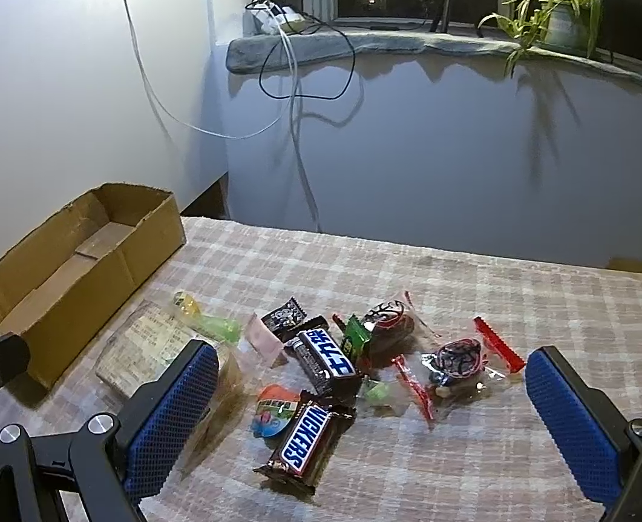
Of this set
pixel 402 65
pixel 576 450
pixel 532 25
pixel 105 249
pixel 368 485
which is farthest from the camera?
pixel 402 65

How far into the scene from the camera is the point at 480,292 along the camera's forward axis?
0.322 meters

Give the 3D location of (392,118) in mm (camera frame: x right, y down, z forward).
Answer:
(135, -277, 681)

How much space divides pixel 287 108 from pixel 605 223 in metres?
0.739

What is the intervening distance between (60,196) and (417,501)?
563mm

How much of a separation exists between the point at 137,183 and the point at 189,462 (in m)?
0.531

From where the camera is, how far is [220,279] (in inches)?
14.46

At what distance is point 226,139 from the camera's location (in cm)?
83.5

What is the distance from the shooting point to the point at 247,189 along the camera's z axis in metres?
0.899

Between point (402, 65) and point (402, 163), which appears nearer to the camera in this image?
point (402, 65)

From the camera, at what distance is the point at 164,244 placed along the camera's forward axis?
15.30 inches

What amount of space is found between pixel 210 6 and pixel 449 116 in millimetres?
561

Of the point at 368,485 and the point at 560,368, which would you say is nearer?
the point at 560,368

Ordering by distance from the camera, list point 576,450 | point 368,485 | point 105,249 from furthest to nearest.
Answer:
1. point 105,249
2. point 368,485
3. point 576,450

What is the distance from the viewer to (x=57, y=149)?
1.389 feet

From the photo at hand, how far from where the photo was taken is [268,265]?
0.380m

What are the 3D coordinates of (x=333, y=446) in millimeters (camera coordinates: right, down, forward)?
(5, 122, 224)

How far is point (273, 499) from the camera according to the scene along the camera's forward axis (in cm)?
19.5

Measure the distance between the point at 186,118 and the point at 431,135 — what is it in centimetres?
49.6

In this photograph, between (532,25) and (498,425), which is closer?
(498,425)

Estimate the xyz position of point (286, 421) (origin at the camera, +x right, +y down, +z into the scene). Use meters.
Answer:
(-0.024, 0.102, 0.222)

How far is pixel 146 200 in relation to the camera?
424 millimetres

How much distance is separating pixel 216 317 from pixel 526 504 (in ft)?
0.925
